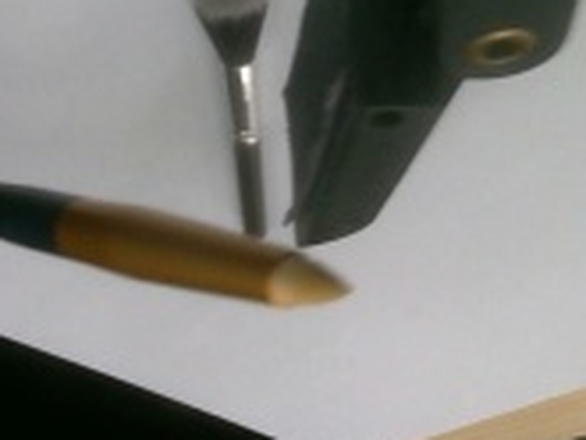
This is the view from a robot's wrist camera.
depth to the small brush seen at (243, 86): 0.301 metres
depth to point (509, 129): 0.321 metres
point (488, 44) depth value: 0.071 metres
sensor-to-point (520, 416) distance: 0.588 metres
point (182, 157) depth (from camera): 0.350 metres
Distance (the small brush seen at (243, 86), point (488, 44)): 0.235 metres
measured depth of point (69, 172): 0.365 metres
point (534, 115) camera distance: 0.313 metres
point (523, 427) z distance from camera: 0.603 metres
